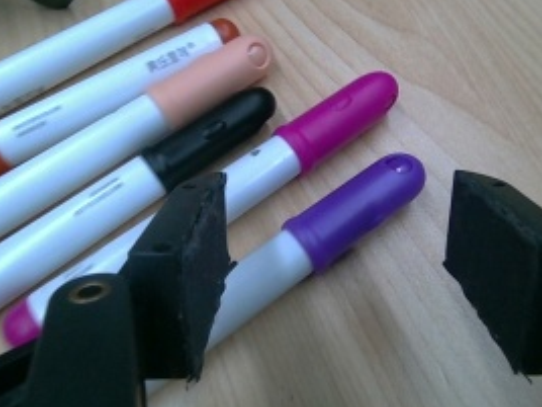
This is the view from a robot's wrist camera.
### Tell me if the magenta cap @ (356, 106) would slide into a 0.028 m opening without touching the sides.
yes

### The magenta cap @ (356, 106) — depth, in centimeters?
14.3 cm

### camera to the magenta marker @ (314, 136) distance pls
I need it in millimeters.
137 mm

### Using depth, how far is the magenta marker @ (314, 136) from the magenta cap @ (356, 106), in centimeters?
1.8 cm

